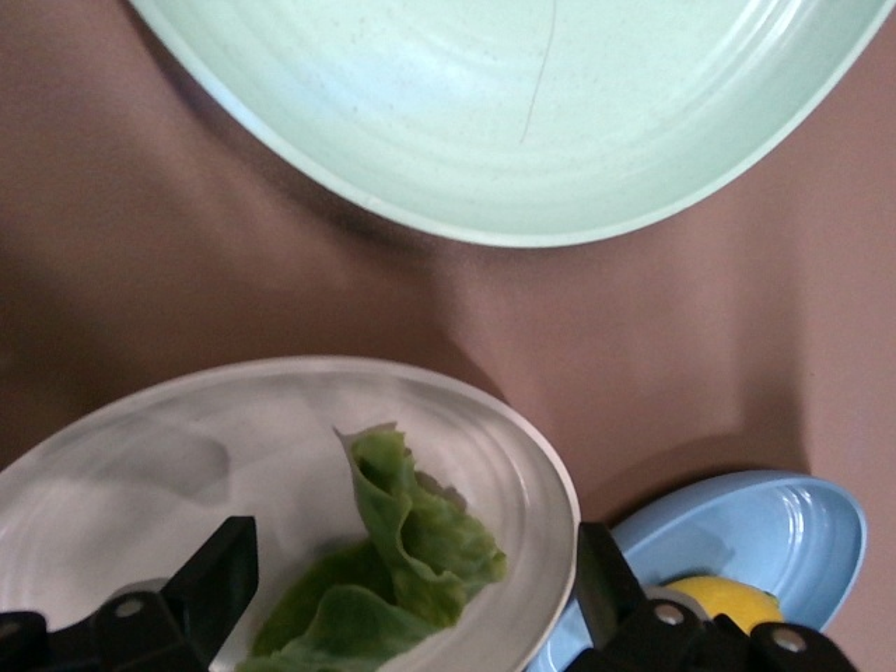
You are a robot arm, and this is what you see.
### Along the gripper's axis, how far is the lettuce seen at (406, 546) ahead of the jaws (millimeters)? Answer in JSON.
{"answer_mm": 14}

